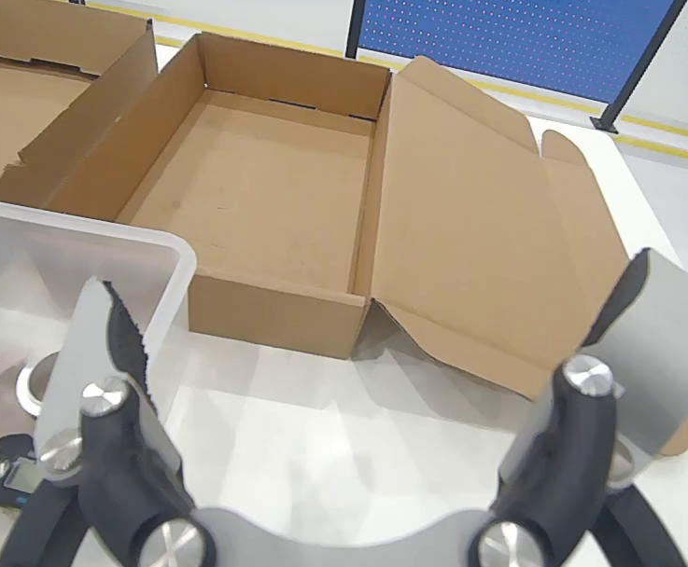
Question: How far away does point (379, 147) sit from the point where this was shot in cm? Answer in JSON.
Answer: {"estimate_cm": 40}

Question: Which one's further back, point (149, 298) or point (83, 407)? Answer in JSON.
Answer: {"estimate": "point (149, 298)"}

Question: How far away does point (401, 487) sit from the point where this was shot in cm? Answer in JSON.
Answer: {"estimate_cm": 27}

